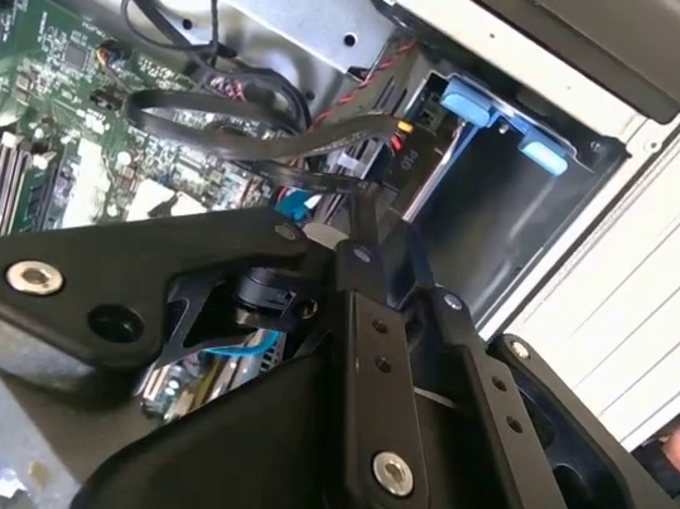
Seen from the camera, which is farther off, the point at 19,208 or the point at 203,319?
The point at 19,208
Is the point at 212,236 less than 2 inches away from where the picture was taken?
No
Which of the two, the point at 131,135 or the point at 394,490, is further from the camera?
The point at 131,135
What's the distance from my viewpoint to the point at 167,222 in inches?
3.8 inches
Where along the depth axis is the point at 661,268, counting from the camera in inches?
13.8 inches
